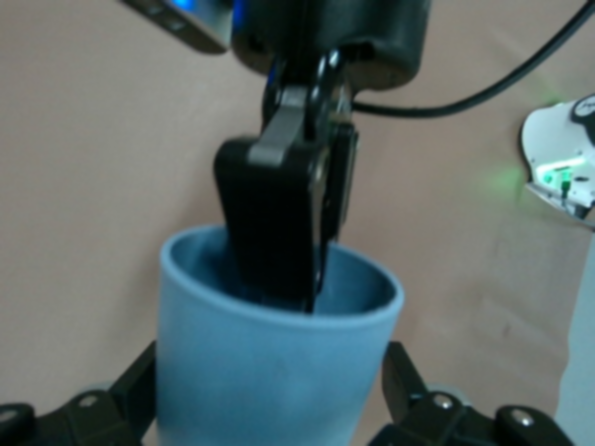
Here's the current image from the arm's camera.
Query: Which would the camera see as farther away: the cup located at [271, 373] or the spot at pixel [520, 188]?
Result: spot at pixel [520, 188]
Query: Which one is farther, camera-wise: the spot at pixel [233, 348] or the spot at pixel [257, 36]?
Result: spot at pixel [257, 36]
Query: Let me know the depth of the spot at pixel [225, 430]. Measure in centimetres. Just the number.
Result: 10.9
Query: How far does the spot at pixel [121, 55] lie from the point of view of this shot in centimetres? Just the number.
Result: 45.9
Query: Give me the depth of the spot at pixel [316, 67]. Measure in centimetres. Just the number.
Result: 12.8
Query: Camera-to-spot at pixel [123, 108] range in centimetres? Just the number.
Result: 45.6
